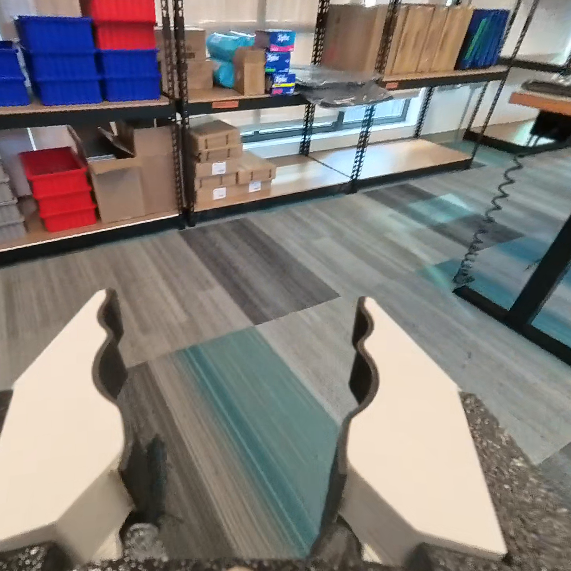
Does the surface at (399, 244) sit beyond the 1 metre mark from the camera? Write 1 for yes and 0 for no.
1
